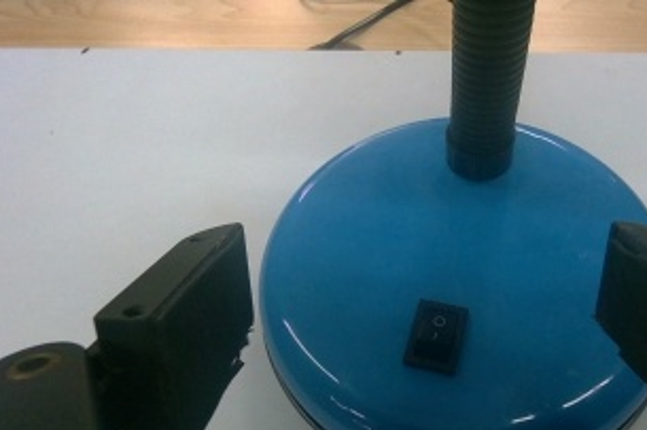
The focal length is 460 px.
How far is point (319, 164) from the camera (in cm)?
21.4
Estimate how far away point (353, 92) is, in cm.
24.2
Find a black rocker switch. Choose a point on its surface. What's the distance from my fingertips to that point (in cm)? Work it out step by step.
Where the fingertips would meet: at (427, 289), depth ≈ 11.2 cm
Black rocker switch: at (435, 337), depth ≈ 13.4 cm
Forward = object depth − fingertip depth = 13.4 − 11.2 = 2.2 cm
Right of the fingertips ≈ 0.4 cm
Down from the fingertips ≈ 1.6 cm
Total distance = √(forward² + right² + down²) = √(2.2² + 0.4² + 1.6²) = 2.7 cm
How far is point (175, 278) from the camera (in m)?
0.077
